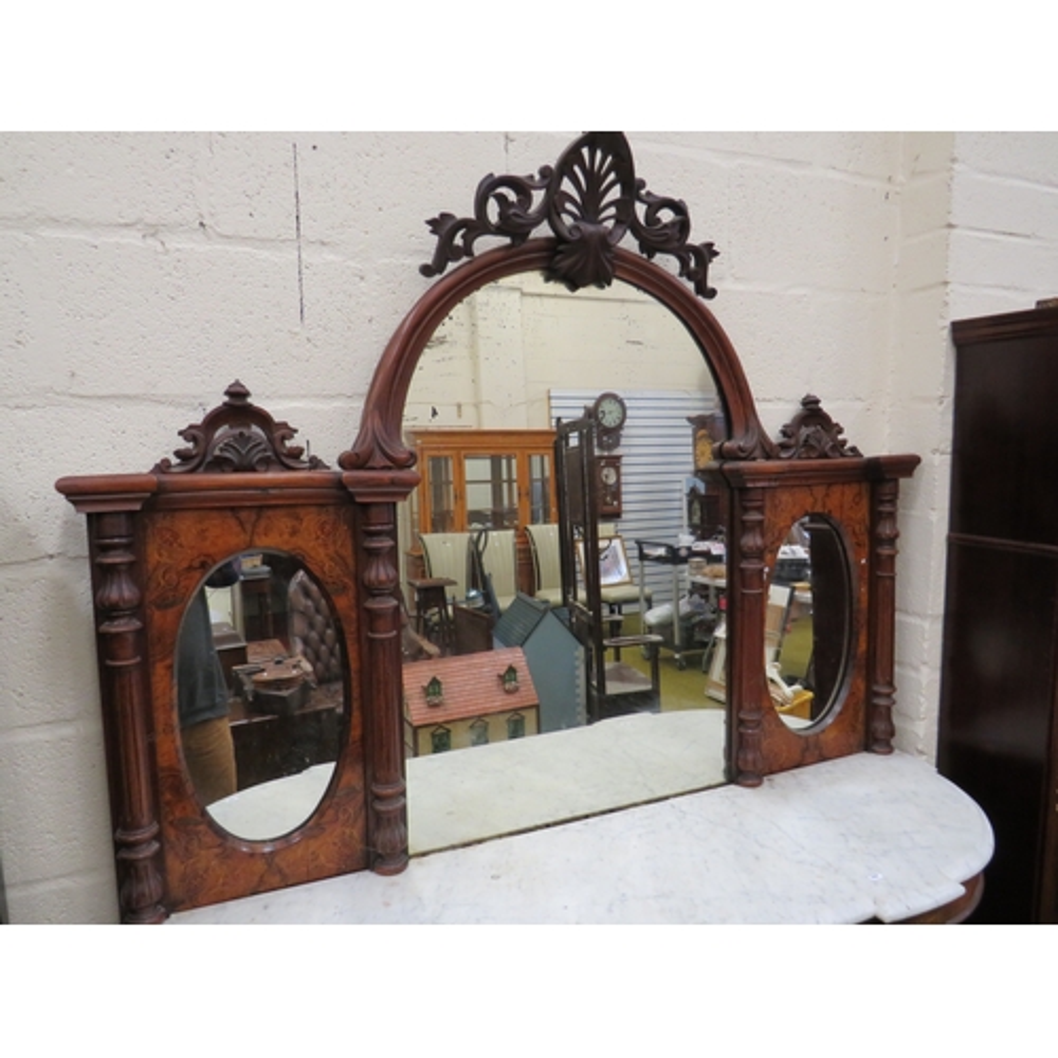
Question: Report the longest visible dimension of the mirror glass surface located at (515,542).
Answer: ~100cm

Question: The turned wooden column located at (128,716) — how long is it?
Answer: ~61cm

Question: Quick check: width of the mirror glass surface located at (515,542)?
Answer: ~59cm

